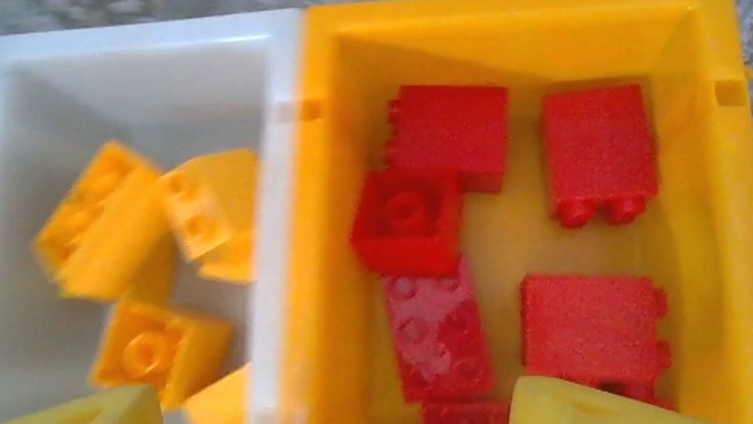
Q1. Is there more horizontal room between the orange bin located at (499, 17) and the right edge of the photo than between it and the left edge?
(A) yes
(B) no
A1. B

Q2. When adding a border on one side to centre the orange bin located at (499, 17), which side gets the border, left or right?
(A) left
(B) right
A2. B

